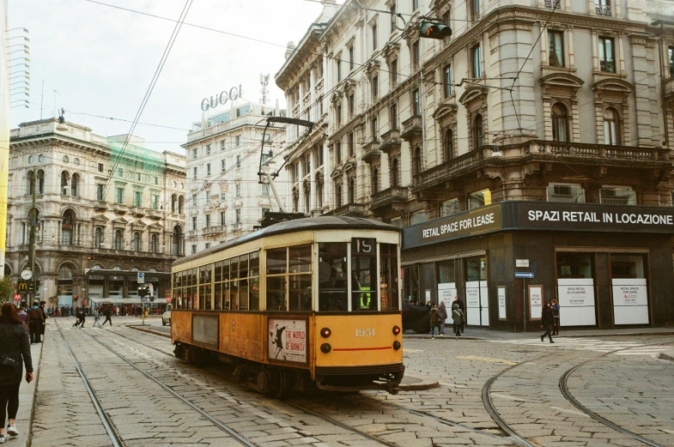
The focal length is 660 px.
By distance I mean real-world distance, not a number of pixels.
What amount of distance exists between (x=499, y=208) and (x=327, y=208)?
1903cm

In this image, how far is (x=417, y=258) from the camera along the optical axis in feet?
103

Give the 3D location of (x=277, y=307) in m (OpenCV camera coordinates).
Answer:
(-0.86, 1.22, 9.63)

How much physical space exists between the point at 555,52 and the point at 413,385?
19.3 m

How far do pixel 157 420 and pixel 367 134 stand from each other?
29.7 m

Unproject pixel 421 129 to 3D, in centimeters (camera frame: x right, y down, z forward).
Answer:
(387, -431, 3056)

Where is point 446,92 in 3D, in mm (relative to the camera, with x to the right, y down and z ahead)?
(4743, -5715, 28891)

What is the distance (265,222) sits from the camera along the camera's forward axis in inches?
507

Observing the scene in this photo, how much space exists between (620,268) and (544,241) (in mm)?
3807

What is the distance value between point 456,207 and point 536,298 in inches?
220

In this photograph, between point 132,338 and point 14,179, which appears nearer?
point 132,338

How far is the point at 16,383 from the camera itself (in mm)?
6965

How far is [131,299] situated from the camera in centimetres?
7100

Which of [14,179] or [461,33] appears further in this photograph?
[14,179]

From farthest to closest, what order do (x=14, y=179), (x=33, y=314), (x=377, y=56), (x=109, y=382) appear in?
(x=14, y=179) > (x=377, y=56) > (x=33, y=314) > (x=109, y=382)

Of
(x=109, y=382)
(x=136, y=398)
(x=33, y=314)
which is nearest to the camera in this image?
(x=136, y=398)

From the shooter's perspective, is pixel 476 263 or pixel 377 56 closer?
pixel 476 263

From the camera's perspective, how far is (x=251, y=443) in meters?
6.80

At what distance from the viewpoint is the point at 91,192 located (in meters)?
69.4

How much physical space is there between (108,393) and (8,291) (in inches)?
504

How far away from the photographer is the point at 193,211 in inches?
2894

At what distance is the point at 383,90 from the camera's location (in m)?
34.8

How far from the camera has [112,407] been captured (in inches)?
366
